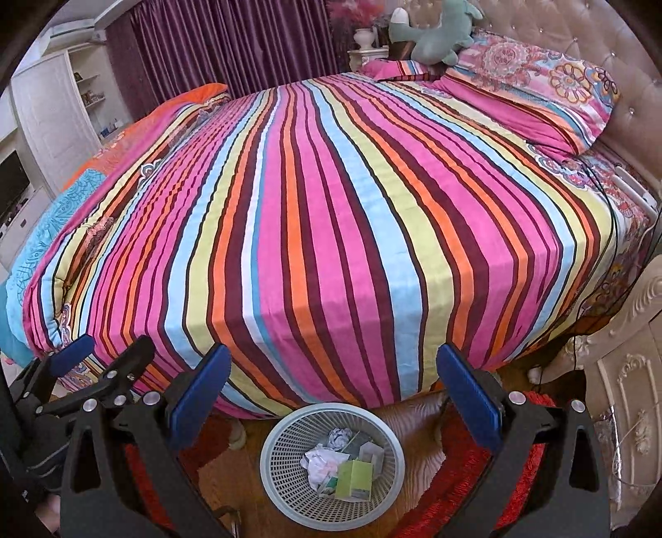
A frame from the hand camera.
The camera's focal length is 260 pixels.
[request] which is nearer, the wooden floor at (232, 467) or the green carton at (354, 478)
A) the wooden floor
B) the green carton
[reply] B
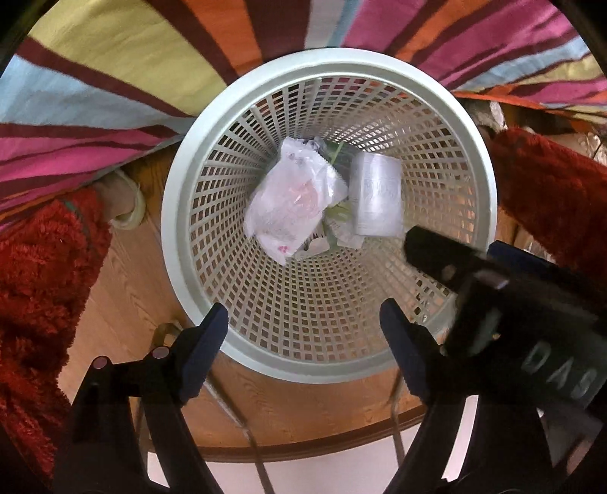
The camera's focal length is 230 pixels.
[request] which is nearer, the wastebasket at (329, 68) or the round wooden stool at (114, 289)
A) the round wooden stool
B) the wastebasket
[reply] B
